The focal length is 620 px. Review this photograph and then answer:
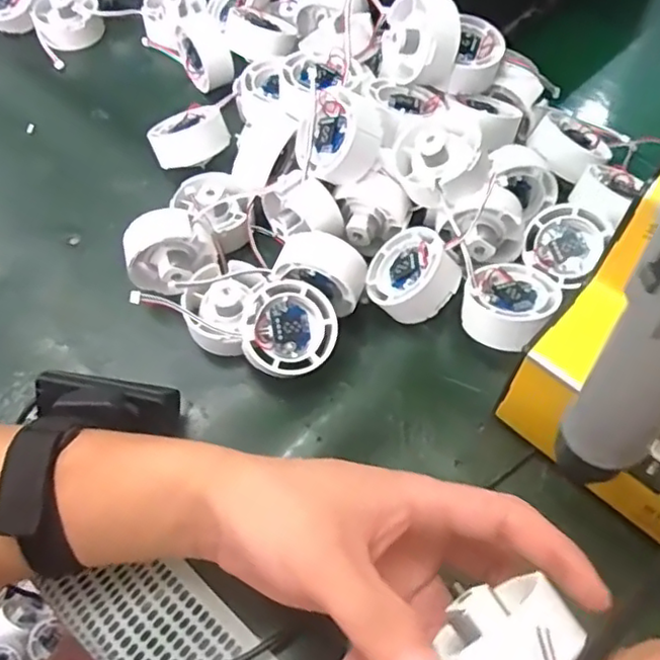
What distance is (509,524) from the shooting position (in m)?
0.239

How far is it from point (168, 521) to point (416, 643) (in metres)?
0.119

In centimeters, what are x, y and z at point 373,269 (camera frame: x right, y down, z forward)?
(2.7, -3.8, 39.5)

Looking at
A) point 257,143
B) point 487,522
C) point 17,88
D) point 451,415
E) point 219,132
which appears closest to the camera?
point 487,522

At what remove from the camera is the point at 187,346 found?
1.294 ft

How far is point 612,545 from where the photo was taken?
0.323 m

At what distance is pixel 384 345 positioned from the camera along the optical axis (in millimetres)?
384

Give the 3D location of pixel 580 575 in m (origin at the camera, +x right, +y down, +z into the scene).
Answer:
(0.090, 0.088, 0.225)

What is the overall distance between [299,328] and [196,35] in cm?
26.7

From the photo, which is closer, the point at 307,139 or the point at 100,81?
the point at 307,139

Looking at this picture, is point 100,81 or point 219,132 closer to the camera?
point 219,132

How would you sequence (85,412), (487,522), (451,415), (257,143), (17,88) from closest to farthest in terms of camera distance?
(487,522), (85,412), (451,415), (257,143), (17,88)

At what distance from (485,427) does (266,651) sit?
0.539ft

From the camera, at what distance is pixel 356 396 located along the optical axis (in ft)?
1.183

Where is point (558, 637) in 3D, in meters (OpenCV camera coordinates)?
(0.076, 0.102, 0.208)

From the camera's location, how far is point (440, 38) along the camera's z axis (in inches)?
15.06

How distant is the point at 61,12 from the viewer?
1.735 feet

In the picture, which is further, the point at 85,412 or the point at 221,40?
the point at 221,40

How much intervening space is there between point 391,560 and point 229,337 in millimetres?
162

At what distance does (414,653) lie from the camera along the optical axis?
0.195 meters

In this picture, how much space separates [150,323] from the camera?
40.3cm

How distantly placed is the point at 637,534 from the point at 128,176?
40.1 centimetres

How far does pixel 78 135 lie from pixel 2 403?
0.234 meters
